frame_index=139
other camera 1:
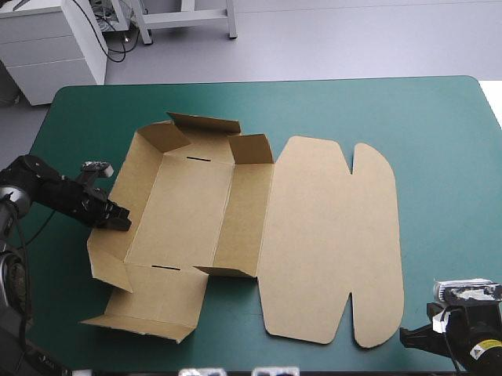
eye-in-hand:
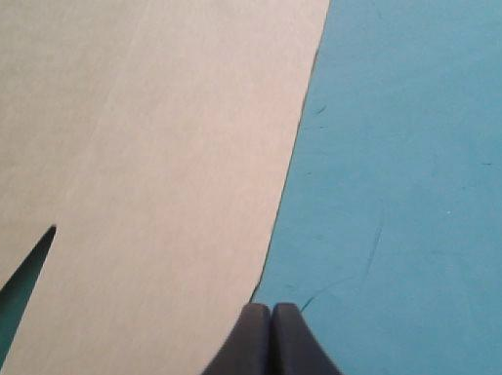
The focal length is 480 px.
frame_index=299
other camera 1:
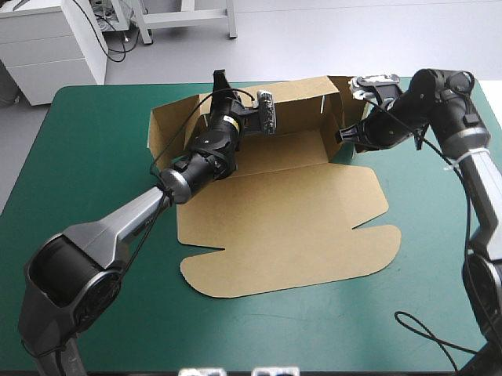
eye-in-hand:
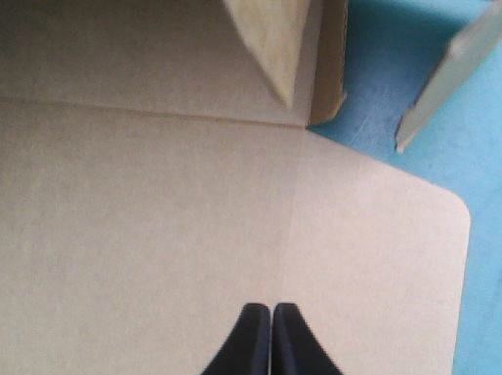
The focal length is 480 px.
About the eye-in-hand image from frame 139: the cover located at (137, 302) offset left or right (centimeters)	6 left
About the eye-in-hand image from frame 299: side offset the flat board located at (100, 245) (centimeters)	11 left
